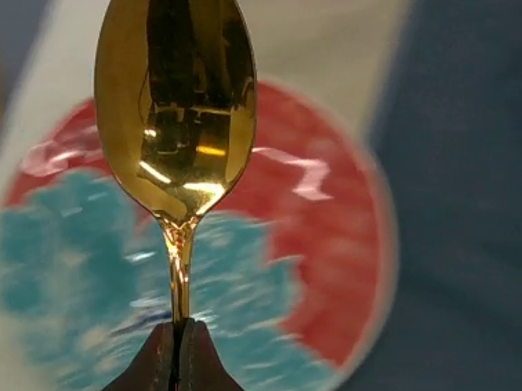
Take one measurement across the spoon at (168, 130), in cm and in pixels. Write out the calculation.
Real size ≈ 4.0 cm
Edge pixels: (98, 130), (254, 130)
Size in pixels = 254 − 98 = 156 px
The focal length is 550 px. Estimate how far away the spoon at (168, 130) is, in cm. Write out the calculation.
Distance from the camera = focal length × real size ÷ size in pixels = 550 × 4.0 ÷ 156 = 14.1 cm
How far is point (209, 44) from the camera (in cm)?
13.4
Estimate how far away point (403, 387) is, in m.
0.27
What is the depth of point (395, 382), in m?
0.27
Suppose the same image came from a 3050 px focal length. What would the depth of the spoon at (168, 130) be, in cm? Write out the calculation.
Distance from the camera = focal length × real size ÷ size in pixels = 3050 × 4.0 ÷ 156 = 78.2 cm
